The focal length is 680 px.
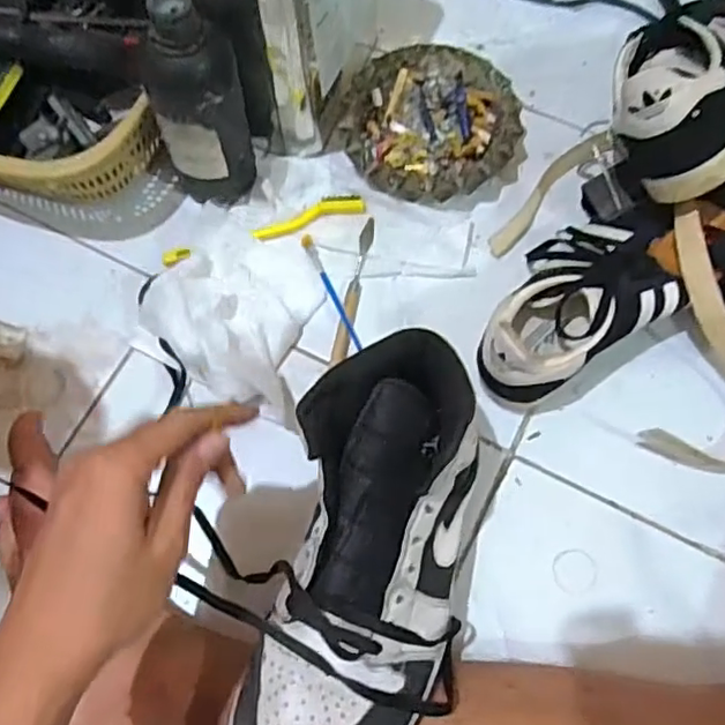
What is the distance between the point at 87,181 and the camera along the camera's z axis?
21.47 inches

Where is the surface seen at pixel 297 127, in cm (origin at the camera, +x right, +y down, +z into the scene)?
(-5.5, -19.6, 56.6)

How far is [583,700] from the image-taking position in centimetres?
38.4

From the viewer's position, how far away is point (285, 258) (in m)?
0.555

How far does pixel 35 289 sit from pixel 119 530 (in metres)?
0.352

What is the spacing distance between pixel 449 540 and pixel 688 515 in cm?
19.8

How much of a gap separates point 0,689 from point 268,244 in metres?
0.376

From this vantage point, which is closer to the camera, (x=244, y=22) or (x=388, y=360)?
(x=388, y=360)

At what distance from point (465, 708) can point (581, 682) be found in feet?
0.228

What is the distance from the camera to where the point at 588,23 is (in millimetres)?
629

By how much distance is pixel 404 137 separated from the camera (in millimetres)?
554

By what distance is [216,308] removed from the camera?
0.501 metres

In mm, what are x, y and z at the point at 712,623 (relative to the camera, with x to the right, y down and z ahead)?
(241, 180, 466)

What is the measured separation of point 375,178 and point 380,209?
1.02 inches

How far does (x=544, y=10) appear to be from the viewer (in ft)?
2.108

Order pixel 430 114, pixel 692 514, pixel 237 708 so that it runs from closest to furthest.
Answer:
pixel 237 708
pixel 692 514
pixel 430 114

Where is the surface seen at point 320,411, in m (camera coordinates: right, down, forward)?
(-0.024, 0.028, 0.387)

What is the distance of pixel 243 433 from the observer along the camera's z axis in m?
0.493

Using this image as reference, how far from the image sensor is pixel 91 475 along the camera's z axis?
284mm

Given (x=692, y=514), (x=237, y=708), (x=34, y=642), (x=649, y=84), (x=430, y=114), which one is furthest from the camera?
(x=430, y=114)

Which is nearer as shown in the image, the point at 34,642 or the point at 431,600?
the point at 34,642

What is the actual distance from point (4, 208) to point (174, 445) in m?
0.393

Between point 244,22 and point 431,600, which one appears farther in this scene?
point 244,22
